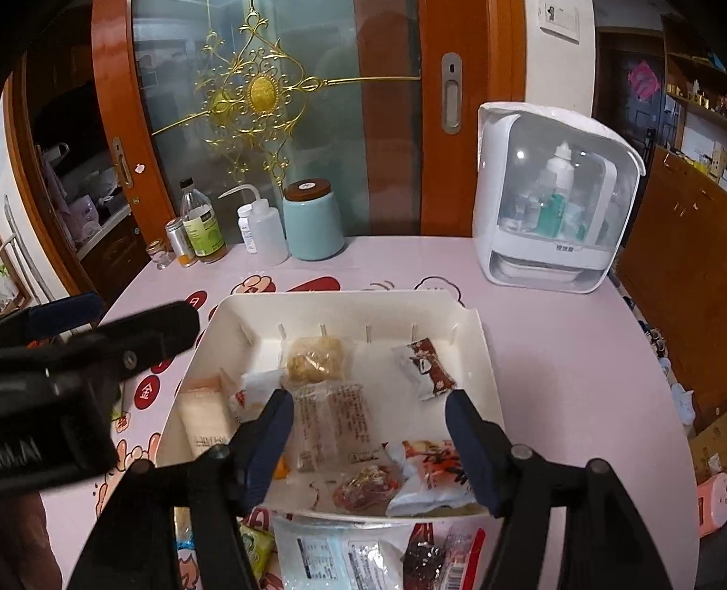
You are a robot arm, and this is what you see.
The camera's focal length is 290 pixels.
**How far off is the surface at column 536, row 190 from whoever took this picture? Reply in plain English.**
The surface at column 536, row 190 sits about 35.5 cm away.

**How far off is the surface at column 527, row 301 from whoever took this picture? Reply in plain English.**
The surface at column 527, row 301 sits about 42.9 cm away.

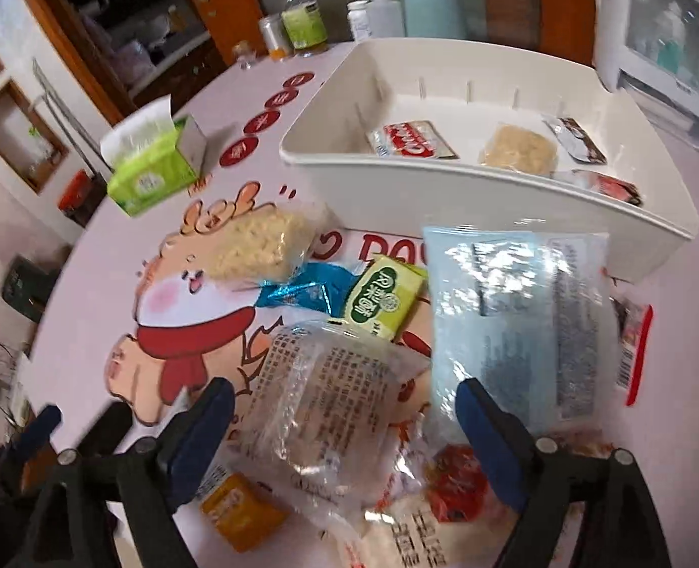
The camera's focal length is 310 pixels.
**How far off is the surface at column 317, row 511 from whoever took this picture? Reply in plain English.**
The surface at column 317, row 511 sits about 13.9 cm away.

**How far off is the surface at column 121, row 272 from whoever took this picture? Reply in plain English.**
The surface at column 121, row 272 sits about 31.0 cm away.

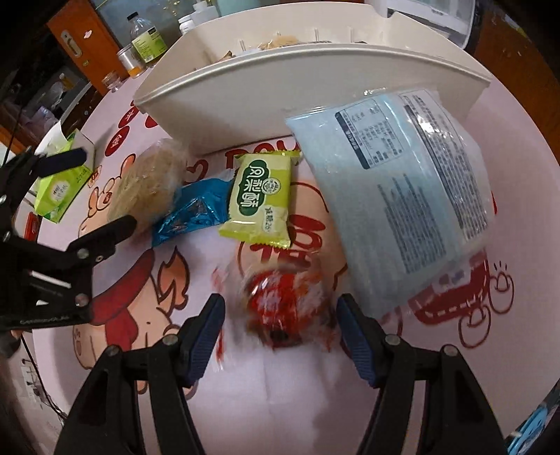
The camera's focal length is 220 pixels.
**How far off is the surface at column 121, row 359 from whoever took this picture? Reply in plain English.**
The surface at column 121, row 359 sits about 5.6 cm away.

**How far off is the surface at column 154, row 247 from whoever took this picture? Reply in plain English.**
The surface at column 154, row 247 sits about 16.2 cm away.

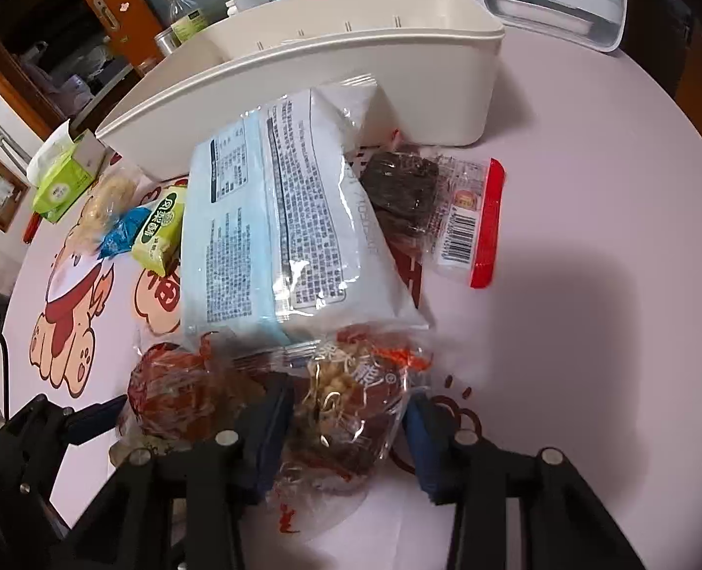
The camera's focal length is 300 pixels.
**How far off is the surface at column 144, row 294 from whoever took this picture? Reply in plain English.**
The surface at column 144, row 294 sits about 18.2 cm away.

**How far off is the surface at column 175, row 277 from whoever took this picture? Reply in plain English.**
The surface at column 175, row 277 sits about 18.2 cm away.

